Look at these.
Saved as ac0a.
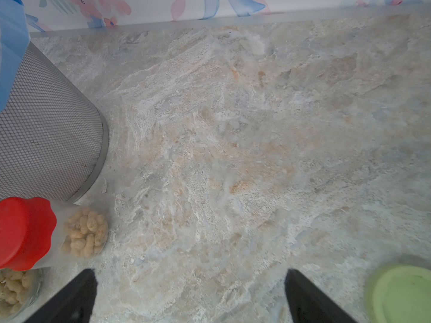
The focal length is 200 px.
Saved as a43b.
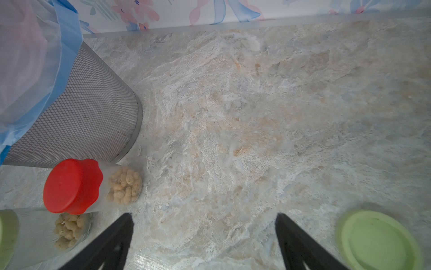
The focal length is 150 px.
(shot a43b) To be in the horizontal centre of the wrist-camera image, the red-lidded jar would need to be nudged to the right.
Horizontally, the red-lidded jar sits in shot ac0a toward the left.
